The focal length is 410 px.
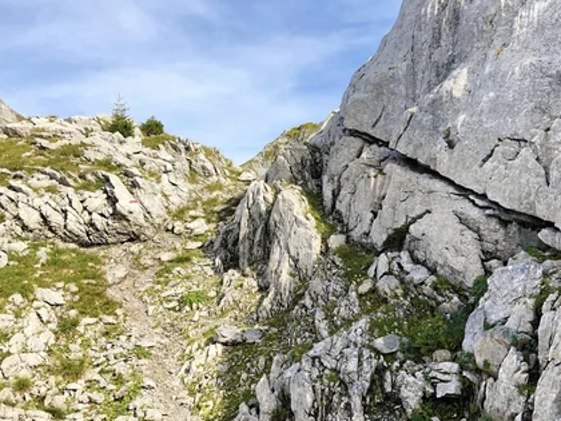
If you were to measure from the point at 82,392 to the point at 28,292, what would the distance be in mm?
8478

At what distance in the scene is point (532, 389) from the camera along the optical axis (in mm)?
11724

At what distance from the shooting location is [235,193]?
44.3m

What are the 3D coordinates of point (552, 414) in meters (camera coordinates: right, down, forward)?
(7.26, 5.43, 10.55)

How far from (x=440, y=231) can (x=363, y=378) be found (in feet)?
27.6

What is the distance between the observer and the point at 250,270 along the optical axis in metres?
29.2

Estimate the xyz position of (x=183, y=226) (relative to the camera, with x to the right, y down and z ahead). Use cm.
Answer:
(-850, 135, 3750)

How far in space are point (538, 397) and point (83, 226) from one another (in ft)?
108

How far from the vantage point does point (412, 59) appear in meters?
25.4

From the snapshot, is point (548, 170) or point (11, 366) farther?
point (11, 366)

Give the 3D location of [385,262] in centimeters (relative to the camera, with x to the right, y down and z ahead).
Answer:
(569, 277, 2168)

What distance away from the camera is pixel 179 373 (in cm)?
2352

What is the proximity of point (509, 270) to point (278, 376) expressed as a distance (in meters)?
11.1

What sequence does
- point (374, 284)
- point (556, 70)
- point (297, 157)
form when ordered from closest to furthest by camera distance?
point (556, 70) < point (374, 284) < point (297, 157)

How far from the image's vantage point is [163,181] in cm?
4134

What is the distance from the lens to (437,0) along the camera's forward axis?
23.9 meters

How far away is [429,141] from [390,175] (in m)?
3.34

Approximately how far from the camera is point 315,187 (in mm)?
31525

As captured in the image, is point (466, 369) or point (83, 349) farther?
point (83, 349)

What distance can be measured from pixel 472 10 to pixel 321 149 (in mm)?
15362

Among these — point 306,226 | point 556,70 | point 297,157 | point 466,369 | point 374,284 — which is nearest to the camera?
point 466,369

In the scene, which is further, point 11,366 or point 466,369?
point 11,366

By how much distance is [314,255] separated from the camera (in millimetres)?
25525
